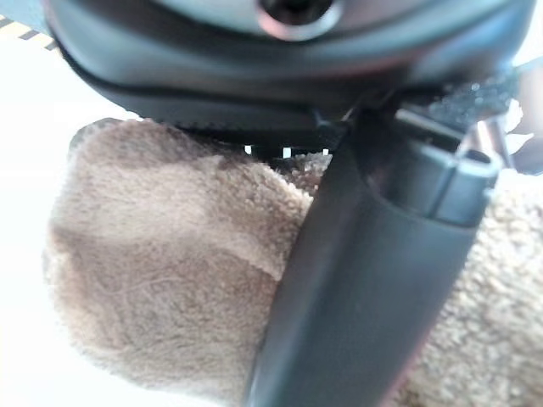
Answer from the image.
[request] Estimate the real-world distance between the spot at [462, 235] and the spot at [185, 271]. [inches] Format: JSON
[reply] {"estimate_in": 3.3}
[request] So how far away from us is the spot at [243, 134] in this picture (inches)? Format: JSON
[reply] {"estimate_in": 2.7}
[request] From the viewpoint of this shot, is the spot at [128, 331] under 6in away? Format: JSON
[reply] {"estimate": true}
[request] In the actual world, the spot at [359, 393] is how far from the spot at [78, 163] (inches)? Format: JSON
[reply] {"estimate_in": 3.8}
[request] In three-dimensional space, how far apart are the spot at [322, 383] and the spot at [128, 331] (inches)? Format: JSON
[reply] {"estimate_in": 2.3}
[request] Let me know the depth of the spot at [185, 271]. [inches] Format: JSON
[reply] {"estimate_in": 3.0}
